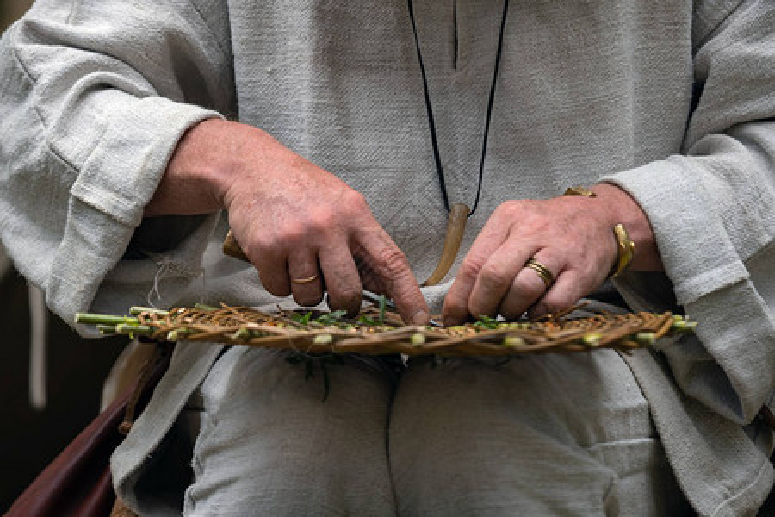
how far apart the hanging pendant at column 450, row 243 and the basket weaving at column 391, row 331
I get 29.2 centimeters.
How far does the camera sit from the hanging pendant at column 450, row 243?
It's roughly 105.6 centimeters from the lens.
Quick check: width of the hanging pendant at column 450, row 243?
1.2 centimeters or so.
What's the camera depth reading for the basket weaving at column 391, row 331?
The depth is 77.2 centimeters.
